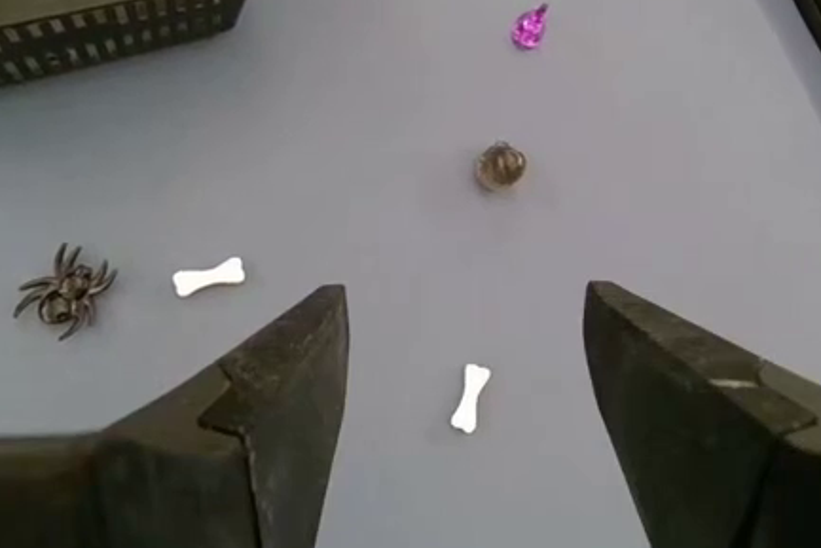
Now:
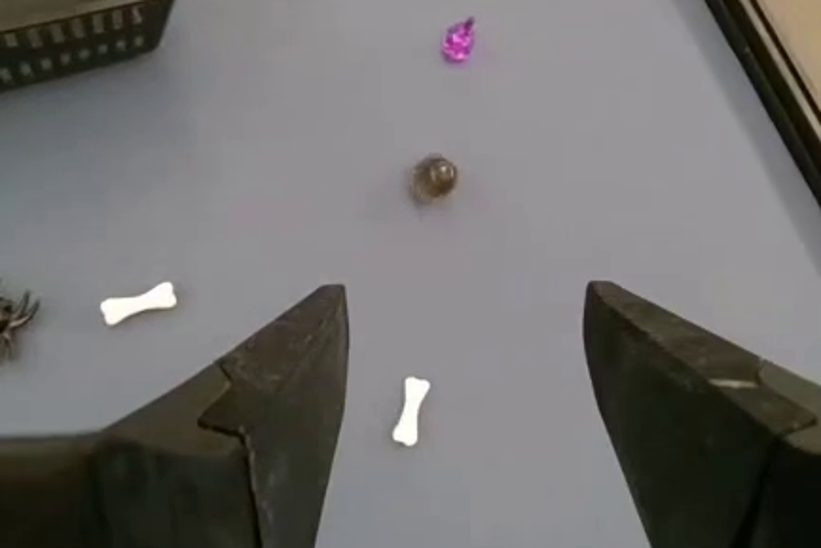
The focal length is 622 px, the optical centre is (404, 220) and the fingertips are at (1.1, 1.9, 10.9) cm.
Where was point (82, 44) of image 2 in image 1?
[163, 22]
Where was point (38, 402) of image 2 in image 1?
[115, 368]
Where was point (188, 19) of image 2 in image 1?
[265, 0]
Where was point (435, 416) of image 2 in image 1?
[495, 404]
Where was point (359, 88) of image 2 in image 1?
[428, 73]
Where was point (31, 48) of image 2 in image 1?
[116, 24]
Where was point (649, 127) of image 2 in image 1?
[724, 123]
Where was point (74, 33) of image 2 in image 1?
[156, 11]
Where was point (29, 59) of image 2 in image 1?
[113, 35]
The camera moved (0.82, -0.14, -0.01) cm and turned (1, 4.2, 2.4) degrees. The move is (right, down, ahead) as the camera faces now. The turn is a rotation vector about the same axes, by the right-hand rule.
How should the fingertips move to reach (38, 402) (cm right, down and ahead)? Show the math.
Same point in image 1: (115, 368)
Lens distortion: small
Without the rotation = (115, 368) rotated by (-1, -4.2, -2.4) degrees = (63, 399)
Disparity in x = 63 - 38 = 25 px
Pixels from centre = 63 - 404 = -341 px
Depth = (focal length · move right - pixels from centre · move ahead) / disparity = (622 · 0.82 - (-341) · (-0.01)) / 25 = (510.04 - 3.41) / 25 = 506.63 / 25 = 20.3 cm
Right of the camera ≈ -12.1 cm
Down from the camera ≈ 6.0 cm
Offset = (right, down, depth) - fingertips = (-12.1, 6.0, 20.3) - (1.1, 1.9, 10.9) = (-13.2, 4.1, 9.4) cm
If I closed now, would that point be between the fingertips? no
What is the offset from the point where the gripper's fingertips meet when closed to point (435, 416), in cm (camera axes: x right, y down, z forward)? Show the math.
Same point in image 1: (495, 404)
Lens distortion: small
Without the rotation = (495, 404) rotated by (-1, -4.2, -2.4) degrees = (457, 411)
Disparity in x = 457 - 435 = 22 px
Pixels from centre = 457 - 404 = 53 px
Depth = (focal length · move right - pixels from centre · move ahead) / disparity = (622 · 0.82 - 53 · (-0.01)) / 22 = (510.04 - (-0.53)) / 22 = 510.57 / 22 = 23.2 cm
Right of the camera = (x - centre x) · depth / focal length = (435 - 404) · 23.2 / 622 = 1.2 cm
Down from the camera = (y - centre y) · depth / focal length = (416 - 220) · 23.2 / 622 = 7.3 cm
Offset = (right, down, depth) - fingertips = (1.2, 7.3, 23.2) - (1.1, 1.9, 10.9) = (0.1, 5.4, 12.3) cm
If I closed now, would that point be between the fingertips? no
